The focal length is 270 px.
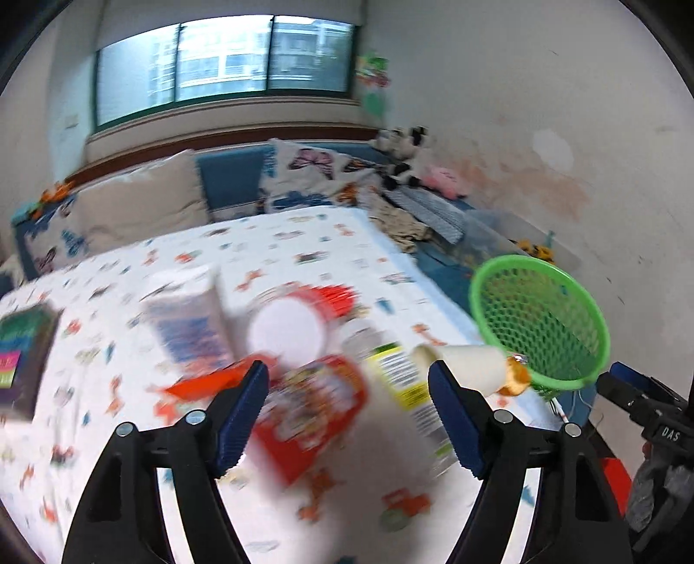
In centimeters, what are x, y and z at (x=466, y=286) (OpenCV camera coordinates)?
(43.8, -3.1, 90.2)

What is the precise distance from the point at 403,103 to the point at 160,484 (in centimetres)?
181.0

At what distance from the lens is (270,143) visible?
3.401 ft

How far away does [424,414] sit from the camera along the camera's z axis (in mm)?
175

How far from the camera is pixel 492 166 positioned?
95.3cm

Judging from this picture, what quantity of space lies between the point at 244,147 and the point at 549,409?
134.2 centimetres

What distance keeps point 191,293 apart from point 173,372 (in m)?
0.121

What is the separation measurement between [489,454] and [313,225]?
1.641ft

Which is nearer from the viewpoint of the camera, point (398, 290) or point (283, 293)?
point (283, 293)

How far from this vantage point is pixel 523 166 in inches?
32.02

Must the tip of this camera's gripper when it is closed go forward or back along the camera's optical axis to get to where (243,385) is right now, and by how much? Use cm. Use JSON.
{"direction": "back", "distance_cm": 3.8}

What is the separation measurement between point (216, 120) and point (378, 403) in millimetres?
1892

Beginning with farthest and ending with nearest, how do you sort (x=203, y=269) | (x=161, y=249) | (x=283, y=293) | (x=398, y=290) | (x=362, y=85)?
(x=362, y=85), (x=161, y=249), (x=398, y=290), (x=283, y=293), (x=203, y=269)

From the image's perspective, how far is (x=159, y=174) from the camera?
79.8 cm

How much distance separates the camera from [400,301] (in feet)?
1.162

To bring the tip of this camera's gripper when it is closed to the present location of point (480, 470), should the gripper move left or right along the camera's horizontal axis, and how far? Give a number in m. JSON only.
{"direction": "right", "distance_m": 0.039}

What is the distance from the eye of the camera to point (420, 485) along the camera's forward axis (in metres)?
0.174

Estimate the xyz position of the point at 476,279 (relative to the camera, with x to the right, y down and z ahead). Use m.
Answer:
(0.198, -0.025, 0.373)

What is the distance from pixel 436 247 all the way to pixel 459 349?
3.155 feet

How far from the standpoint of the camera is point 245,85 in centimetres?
137.3

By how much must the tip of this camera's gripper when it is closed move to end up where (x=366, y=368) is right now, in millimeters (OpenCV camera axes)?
(17, 24, 78)

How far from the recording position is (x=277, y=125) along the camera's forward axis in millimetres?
1351

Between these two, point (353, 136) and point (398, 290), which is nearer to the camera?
point (398, 290)

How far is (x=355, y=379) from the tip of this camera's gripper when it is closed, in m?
0.074

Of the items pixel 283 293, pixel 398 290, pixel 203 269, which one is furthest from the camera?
pixel 398 290

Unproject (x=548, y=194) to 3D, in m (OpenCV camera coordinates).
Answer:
(0.775, -0.389, 0.753)
